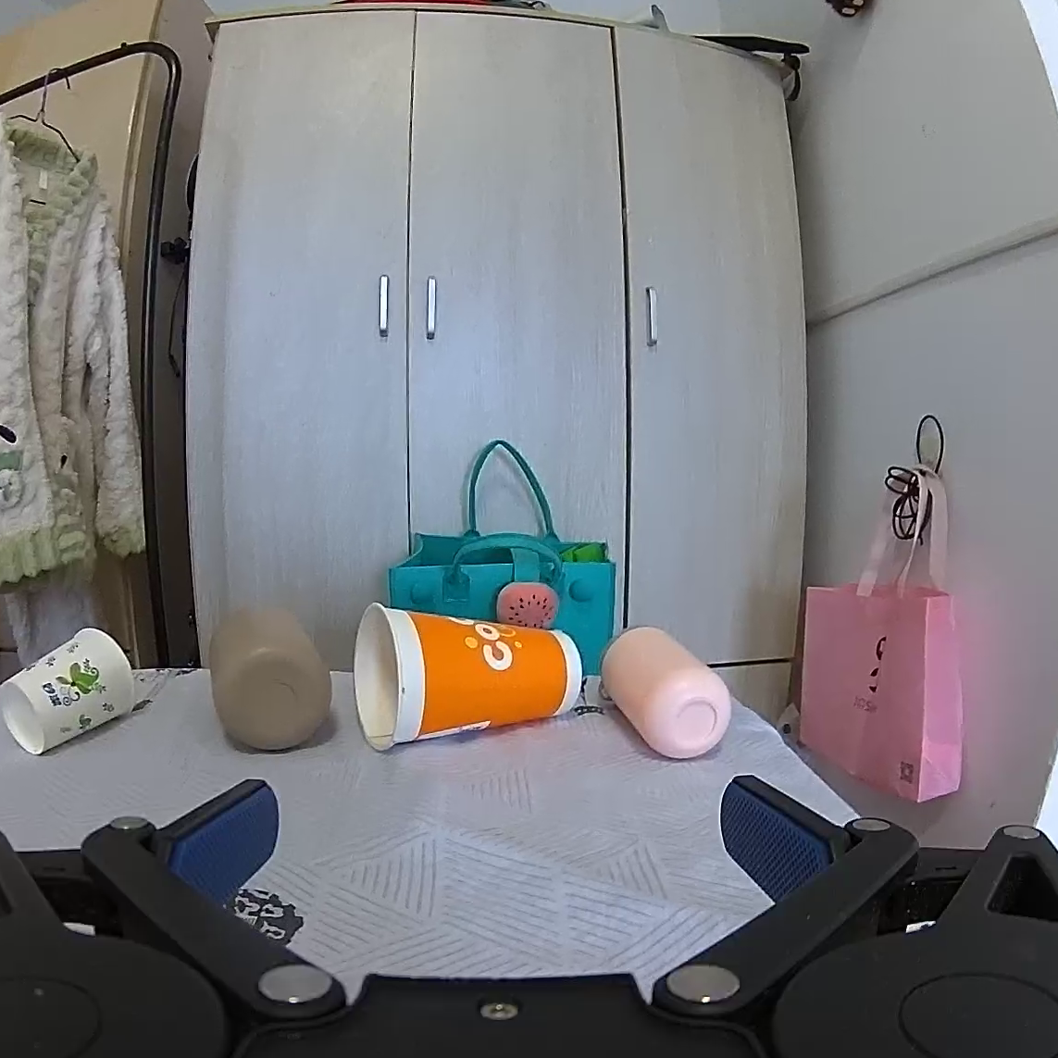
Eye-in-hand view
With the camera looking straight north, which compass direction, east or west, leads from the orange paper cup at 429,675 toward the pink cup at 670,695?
east
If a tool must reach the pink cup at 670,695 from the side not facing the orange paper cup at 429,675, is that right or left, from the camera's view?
right
